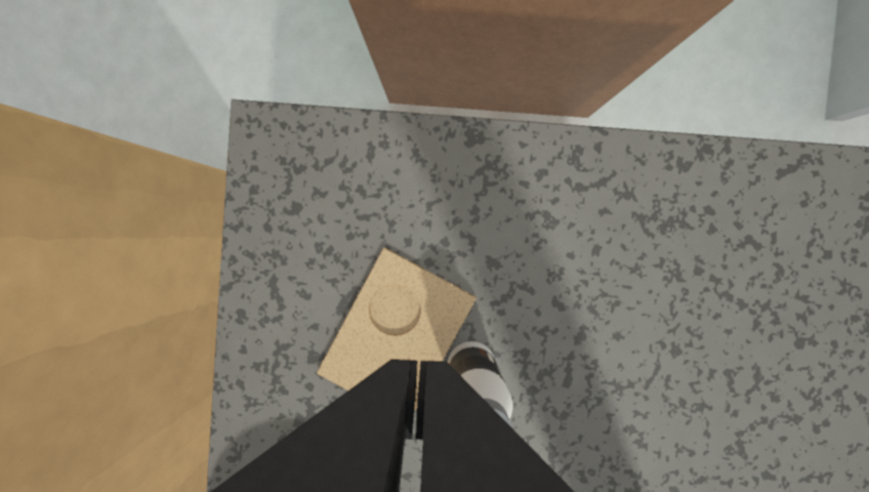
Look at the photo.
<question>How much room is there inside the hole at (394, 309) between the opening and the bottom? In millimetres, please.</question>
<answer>6 millimeters</answer>
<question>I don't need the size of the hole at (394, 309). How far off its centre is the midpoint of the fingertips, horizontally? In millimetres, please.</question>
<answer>35 millimeters</answer>
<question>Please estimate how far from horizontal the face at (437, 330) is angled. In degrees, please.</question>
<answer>0 degrees</answer>
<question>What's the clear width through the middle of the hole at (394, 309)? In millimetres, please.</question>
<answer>46 millimeters</answer>
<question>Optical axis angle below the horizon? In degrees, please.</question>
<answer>88 degrees</answer>
